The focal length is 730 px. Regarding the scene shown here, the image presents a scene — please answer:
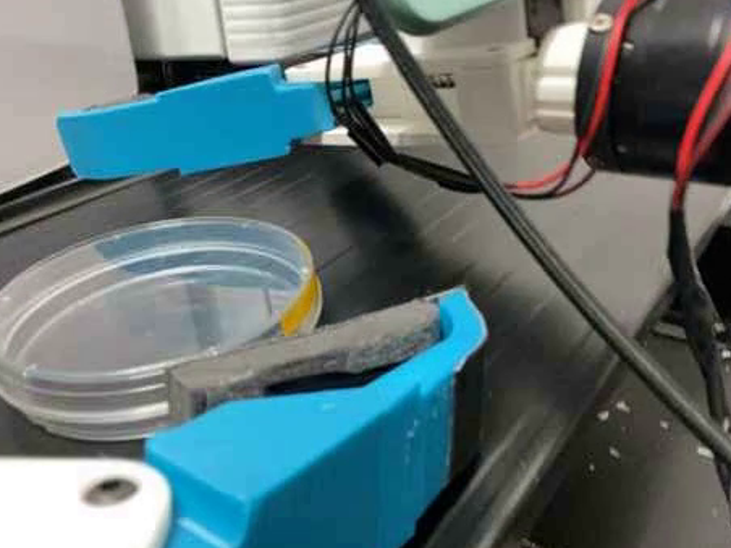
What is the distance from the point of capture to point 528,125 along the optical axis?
225mm

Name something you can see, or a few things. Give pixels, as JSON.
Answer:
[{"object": "cable", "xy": [492, 193]}, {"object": "clear dish", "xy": [136, 314]}]

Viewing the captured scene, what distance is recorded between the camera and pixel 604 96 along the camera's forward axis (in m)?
0.190

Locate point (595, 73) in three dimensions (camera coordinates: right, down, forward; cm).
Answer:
(6.2, -5.4, 19.3)

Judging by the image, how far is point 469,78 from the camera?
222mm

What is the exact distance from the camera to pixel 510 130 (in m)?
0.225

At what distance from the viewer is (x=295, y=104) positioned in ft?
0.868

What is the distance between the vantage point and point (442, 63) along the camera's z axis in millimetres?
225

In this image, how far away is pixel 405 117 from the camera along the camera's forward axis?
248 mm

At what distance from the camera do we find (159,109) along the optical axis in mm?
282
